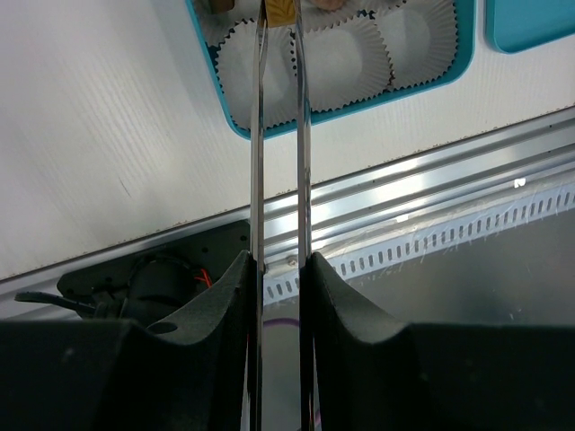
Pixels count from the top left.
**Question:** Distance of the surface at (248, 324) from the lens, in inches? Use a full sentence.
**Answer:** From the viewpoint of this photo, the surface at (248, 324) is 4.4in away.

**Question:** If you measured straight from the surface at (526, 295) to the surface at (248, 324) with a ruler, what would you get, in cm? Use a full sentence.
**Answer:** The distance from the surface at (526, 295) to the surface at (248, 324) is 50.7cm.

